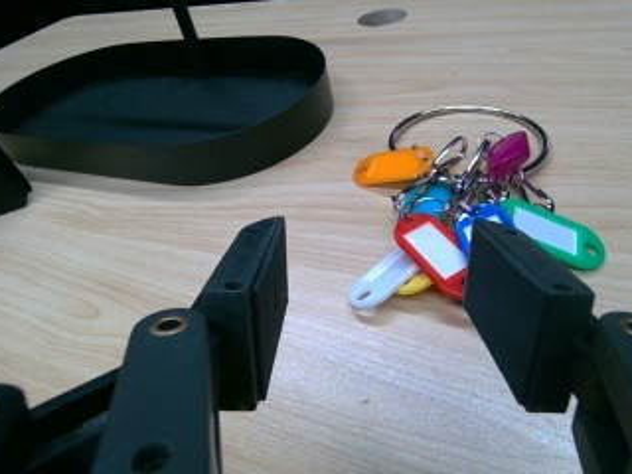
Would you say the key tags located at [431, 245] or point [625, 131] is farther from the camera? point [625, 131]
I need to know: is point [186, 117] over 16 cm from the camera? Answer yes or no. yes
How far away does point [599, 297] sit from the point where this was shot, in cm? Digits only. 15.7
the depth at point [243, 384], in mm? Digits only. 75
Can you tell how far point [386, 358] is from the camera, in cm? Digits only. 15.8
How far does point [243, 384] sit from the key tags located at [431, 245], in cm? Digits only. 11.6
